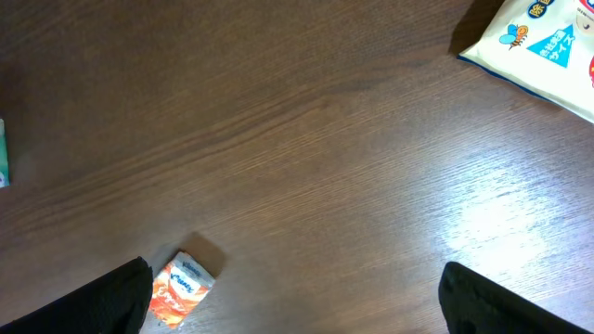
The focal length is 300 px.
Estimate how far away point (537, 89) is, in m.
0.253
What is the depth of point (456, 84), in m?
0.276
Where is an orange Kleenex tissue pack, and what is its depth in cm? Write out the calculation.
Pixel: (182, 283)
Edge pixels: (154, 314), (200, 265)
Apparent size = √((200 - 154)² + (314 - 265)²) = 67 px
Actual size ≈ 8.1 cm
Depth = focal length · actual size / apparent size = 300 · 8.1 / 67 = 36.3 cm
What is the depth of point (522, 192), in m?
0.298
